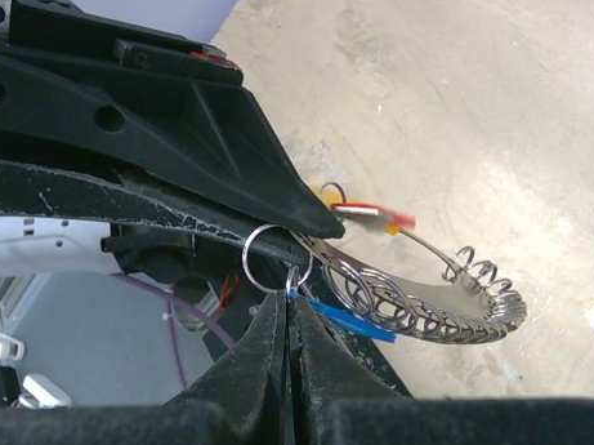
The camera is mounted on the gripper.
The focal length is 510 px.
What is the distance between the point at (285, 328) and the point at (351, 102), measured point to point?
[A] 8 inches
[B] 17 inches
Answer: [B] 17 inches
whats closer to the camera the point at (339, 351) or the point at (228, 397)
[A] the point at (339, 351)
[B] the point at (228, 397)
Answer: [B] the point at (228, 397)
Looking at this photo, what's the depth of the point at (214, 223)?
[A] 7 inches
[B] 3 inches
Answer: [A] 7 inches
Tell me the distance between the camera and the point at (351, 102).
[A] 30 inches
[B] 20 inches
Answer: [B] 20 inches
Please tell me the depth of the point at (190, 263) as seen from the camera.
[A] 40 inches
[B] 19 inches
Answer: [B] 19 inches
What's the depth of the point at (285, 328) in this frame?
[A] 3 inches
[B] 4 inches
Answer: [B] 4 inches
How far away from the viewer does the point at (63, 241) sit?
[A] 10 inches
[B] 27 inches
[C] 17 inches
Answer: [C] 17 inches
